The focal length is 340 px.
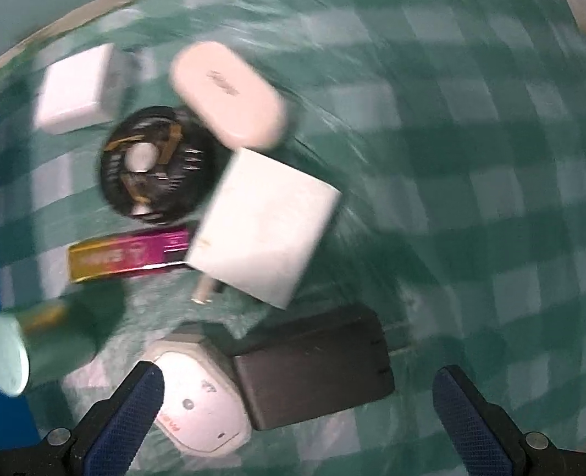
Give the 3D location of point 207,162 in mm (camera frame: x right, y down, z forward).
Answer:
(-41, -37, 156)

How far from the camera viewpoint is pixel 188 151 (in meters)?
0.150

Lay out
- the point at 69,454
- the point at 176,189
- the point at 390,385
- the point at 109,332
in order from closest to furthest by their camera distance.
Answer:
1. the point at 69,454
2. the point at 390,385
3. the point at 176,189
4. the point at 109,332

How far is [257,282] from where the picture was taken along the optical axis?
14.1 centimetres

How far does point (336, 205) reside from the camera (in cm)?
17.0

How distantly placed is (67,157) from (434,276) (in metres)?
0.230

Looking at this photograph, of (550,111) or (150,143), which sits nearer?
(150,143)

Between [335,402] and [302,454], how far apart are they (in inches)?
2.51

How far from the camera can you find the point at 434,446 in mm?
158

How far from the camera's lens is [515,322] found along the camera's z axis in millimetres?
161

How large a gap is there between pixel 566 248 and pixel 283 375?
7.34 inches

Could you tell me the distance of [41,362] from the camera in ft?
0.391

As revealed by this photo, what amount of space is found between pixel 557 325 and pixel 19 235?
357 millimetres

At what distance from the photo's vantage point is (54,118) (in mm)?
154

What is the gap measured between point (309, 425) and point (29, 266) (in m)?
0.203

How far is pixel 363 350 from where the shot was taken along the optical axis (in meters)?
0.129

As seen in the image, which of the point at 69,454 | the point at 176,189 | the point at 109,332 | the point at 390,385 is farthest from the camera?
the point at 109,332

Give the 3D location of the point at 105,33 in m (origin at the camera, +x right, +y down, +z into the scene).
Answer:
(-0.132, -0.150, 0.182)

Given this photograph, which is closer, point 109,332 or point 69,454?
point 69,454

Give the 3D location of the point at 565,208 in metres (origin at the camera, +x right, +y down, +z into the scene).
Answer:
(0.172, -0.025, 0.164)

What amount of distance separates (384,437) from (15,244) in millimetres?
267

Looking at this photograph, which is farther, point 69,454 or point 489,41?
point 489,41

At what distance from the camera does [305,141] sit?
0.566ft
